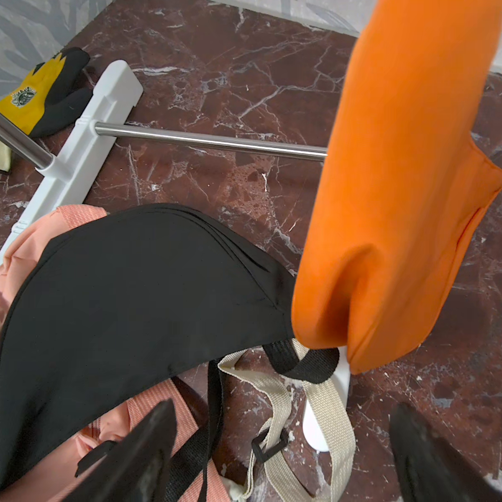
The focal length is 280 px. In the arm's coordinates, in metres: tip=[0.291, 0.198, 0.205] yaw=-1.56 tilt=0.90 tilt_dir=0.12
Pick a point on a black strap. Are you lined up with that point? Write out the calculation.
Black strap: pixel (303, 363)
Where the gripper would land if it went straight down: (305, 400)
Error right in the image ≈ 0.000 m
Error up in the image ≈ 0.024 m
Image right, in the arm's axes = (cos(yaw), sin(yaw)) = (cos(-1.56), sin(-1.56)) = (0.011, -1.000)
Image up, in the arm's axes = (-sin(yaw), cos(yaw)) = (1.000, 0.011)
Move = error right × image right + error up × image up = 0.000 × (0.011, -1.000) + 0.024 × (1.000, 0.011) = (0.024, 0.000) m
Goal = tip + move = (0.291, 0.198) + (0.024, 0.000) = (0.315, 0.198) m
Distance to move = √(0.024² + 0.000²) = 0.024 m
Lined up (within 0.02 m)? 0.024 ≥ 0.02, so no
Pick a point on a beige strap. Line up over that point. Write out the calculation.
Beige strap: pixel (323, 412)
Where the gripper would land if it went straight down: (305, 400)
Error right in the image ≈ 0.014 m
Error up in the image ≈ -0.007 m
Image right, in the arm's axes = (cos(yaw), sin(yaw)) = (cos(-1.56), sin(-1.56)) = (0.011, -1.000)
Image up, in the arm's axes = (-sin(yaw), cos(yaw)) = (1.000, 0.011)
Move = error right × image right + error up × image up = 0.014 × (0.011, -1.000) + (-0.007) × (1.000, 0.011) = (-0.007, -0.014) m
Goal = tip + move = (0.291, 0.198) + (-0.007, -0.014) = (0.284, 0.184) m
Distance to move = √((-0.007)² + (-0.014)²) = 0.016 m
Already lined up (within 0.02 m)? 0.016 < 0.02, so yes
